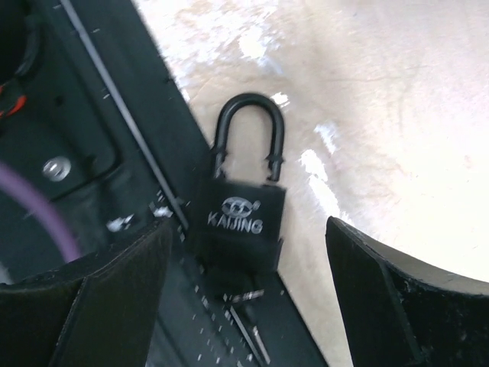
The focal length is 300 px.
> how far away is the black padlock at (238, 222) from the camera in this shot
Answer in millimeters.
167 millimeters
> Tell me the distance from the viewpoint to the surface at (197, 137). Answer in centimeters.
19.1 centimeters
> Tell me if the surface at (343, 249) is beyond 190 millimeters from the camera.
no
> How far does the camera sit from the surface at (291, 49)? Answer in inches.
7.5 inches
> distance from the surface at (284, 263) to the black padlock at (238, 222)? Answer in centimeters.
5.0 centimeters
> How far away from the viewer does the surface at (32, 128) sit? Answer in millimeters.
179 millimeters
